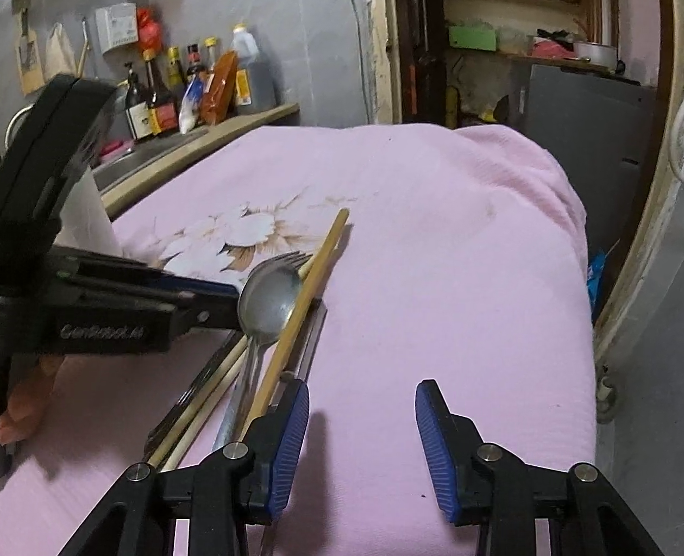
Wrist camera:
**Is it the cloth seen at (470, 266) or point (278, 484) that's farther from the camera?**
the cloth seen at (470, 266)

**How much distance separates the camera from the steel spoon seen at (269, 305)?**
about 181 millimeters

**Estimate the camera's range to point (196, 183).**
about 392 millimeters

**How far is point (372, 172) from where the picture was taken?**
about 328 millimeters

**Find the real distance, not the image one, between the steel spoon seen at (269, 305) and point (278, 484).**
about 121 millimeters

